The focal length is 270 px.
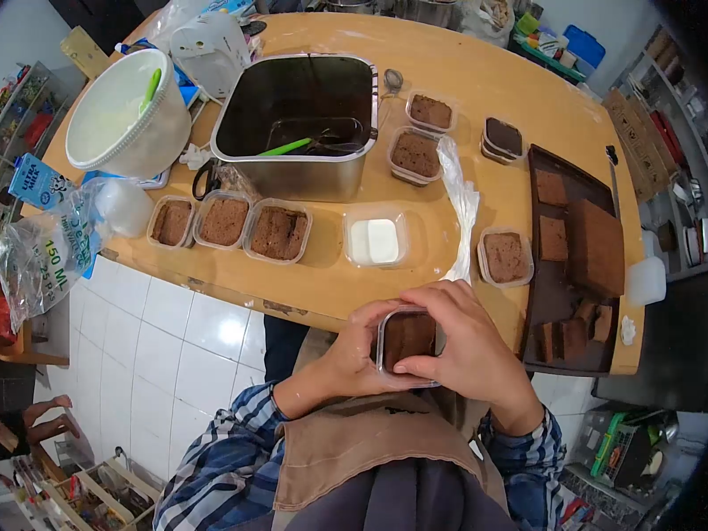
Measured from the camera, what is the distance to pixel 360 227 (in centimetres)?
35.6

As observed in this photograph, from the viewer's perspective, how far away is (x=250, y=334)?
1054 millimetres

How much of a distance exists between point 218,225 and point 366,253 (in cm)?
19.8

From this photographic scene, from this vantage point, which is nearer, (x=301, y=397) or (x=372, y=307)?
(x=372, y=307)

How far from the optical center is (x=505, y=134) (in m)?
0.34

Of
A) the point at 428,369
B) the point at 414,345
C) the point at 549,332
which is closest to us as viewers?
the point at 428,369

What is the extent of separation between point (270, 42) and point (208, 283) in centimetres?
53.8

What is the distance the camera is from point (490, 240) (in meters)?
0.32

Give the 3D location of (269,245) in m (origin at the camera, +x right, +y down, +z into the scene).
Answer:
(-0.101, -0.025, 0.317)

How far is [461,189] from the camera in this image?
0.31 m

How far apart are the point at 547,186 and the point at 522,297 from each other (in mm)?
202

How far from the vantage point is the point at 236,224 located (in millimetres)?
321

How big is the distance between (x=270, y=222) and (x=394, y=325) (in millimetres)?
190

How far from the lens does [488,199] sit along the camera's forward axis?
374 millimetres

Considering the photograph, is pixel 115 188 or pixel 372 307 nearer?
pixel 372 307

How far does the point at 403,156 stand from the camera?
0.34 meters

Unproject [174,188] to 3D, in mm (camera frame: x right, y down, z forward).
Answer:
(-297, -132, 369)

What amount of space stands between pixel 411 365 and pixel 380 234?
17.7cm

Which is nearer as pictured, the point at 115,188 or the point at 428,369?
the point at 428,369

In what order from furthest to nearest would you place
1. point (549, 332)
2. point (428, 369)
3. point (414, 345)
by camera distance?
point (549, 332)
point (414, 345)
point (428, 369)

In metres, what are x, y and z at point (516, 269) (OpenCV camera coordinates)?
(0.214, 0.005, 0.311)

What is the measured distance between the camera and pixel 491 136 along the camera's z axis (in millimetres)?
343

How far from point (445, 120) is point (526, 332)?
327 millimetres
